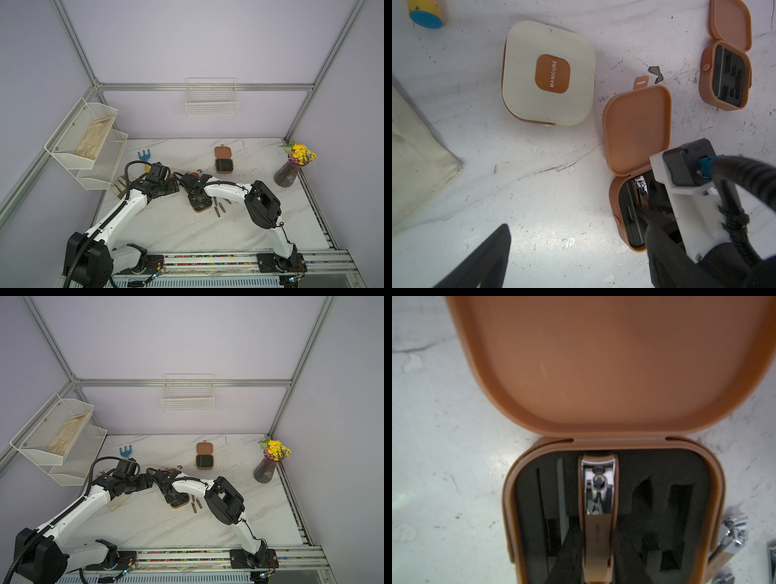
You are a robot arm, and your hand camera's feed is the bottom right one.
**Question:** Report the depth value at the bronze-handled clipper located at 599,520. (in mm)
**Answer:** 76 millimeters

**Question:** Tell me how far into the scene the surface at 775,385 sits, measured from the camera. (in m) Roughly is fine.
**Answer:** 0.07 meters

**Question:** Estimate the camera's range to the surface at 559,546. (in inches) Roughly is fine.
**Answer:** 4 inches

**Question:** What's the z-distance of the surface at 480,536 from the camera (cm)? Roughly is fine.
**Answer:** 10 centimeters

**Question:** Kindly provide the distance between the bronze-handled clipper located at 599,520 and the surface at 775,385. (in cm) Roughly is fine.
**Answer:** 11 centimeters

